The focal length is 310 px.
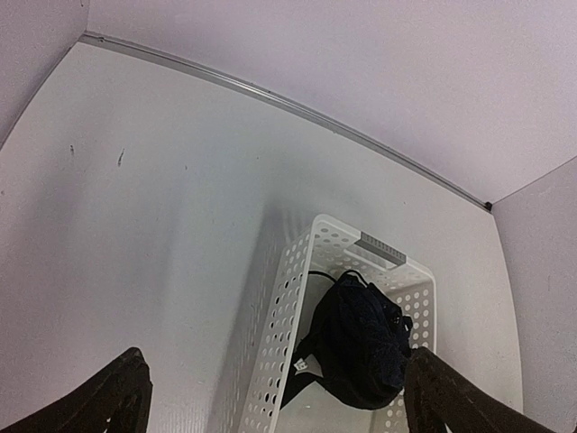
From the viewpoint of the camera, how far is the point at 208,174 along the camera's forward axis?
376 millimetres

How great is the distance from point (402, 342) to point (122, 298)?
0.295 metres

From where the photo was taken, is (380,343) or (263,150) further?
(263,150)

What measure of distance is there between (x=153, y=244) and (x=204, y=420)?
0.189 m

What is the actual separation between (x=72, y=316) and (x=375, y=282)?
0.373 m

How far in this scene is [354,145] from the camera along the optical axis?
0.555m

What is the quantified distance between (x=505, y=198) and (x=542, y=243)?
7.89 inches

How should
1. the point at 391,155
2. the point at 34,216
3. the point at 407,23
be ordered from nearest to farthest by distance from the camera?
the point at 34,216 → the point at 407,23 → the point at 391,155

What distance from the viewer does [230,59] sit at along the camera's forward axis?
473 mm

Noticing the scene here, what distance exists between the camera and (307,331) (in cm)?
34.3

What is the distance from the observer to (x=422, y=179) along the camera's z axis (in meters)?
0.632

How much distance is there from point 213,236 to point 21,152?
0.838ft

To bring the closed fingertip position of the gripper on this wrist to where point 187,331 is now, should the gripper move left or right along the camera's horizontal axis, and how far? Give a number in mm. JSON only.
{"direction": "left", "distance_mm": 92}

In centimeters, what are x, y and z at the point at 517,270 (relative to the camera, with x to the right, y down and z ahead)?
(68.9, 17.0, 70.6)

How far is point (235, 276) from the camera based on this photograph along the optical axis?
1.102ft

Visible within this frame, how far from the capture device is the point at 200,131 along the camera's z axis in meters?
0.399

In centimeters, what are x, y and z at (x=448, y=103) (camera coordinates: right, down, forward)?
(33.3, -21.6, 52.6)

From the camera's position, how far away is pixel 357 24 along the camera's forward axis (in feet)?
1.343

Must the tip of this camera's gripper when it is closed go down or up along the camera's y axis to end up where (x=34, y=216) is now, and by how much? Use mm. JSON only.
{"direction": "up", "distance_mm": 48}

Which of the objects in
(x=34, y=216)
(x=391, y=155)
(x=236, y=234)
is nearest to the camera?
(x=34, y=216)

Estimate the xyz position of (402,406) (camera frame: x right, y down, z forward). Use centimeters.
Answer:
(15.1, 24.1, 31.0)

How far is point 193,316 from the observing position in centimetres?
29.4

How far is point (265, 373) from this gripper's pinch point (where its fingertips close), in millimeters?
201

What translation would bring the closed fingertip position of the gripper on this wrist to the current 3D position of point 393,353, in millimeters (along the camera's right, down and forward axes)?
(105, 78, 159)

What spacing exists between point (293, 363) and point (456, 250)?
46.6 cm

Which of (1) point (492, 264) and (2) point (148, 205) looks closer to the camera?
(2) point (148, 205)
